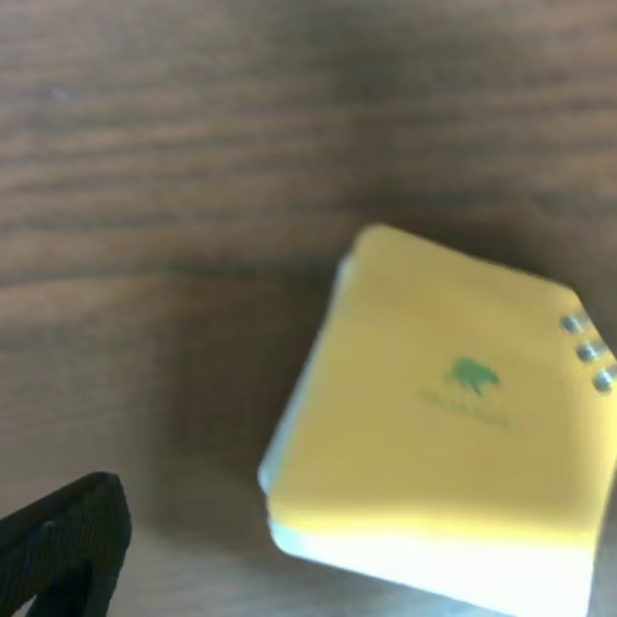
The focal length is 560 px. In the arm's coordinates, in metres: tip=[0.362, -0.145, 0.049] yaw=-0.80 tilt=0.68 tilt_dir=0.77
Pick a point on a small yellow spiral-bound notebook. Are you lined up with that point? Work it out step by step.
Small yellow spiral-bound notebook: at (439, 463)
Where the gripper would land if lowered vertically: (379, 489)
Gap right in the image ≈ 0.014 m
Gap up in the image ≈ 0.006 m
Image right, in the arm's axes = (cos(yaw), sin(yaw)) = (cos(-0.80), sin(-0.80)) = (0.697, -0.717)
Image up, in the arm's axes = (-sin(yaw), cos(yaw)) = (0.717, 0.697)
Move = gap right × image right + gap up × image up = 0.014 × (0.697, -0.717) + 0.006 × (0.717, 0.697) = (0.014, -0.006) m
Goal = tip + move = (0.362, -0.145) + (0.014, -0.006) = (0.376, -0.151) m
Length of the move = √(0.014² + (-0.006)²) = 0.015 m
Lined up (within 0.02 m)? 0.015 < 0.02, so yes
